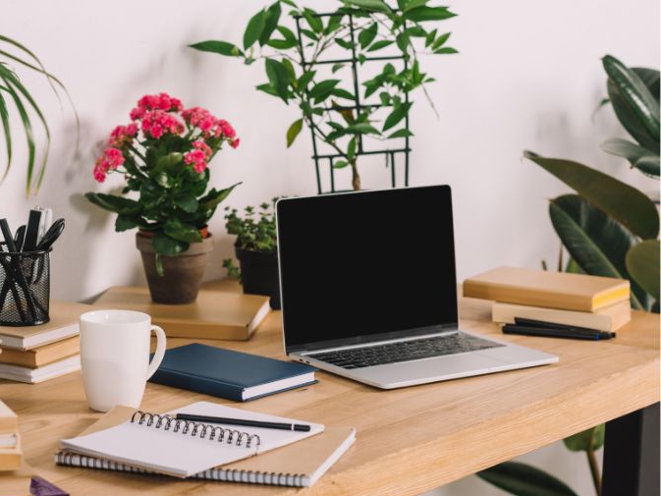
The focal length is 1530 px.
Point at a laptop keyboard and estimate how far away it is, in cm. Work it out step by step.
Pixel: (404, 351)
Endpoints: (309, 355), (502, 345)
Apparent span = √((502 − 309)² + (355 − 345)²) = 193 px
True span ≈ 23.6 cm
Depth = focal length × true span ÷ apparent span = 1530 × 23.6 ÷ 193 = 187.1 cm
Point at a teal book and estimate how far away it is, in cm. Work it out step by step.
Pixel: (230, 373)
Endpoints: (159, 367), (316, 381)
Apparent span = √((316 − 159)² + (381 − 367)²) = 158 px
True span ≈ 17.8 cm
Depth = focal length × true span ÷ apparent span = 1530 × 17.8 ÷ 158 = 172.4 cm
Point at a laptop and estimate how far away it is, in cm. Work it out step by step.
Pixel: (380, 290)
Endpoints: (276, 207), (490, 372)
Apparent span = √((490 − 276)² + (372 − 207)²) = 270 px
True span ≈ 33.4 cm
Depth = focal length × true span ÷ apparent span = 1530 × 33.4 ÷ 270 = 189.3 cm
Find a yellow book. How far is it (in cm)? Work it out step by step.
Pixel: (195, 314)
Endpoints: (95, 303), (262, 318)
Apparent span = √((262 − 95)² + (318 − 303)²) = 168 px
True span ≈ 21.6 cm
Depth = focal length × true span ÷ apparent span = 1530 × 21.6 ÷ 168 = 196.7 cm
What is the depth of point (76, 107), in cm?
199.4
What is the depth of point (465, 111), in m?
2.570
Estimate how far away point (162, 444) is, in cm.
149.0
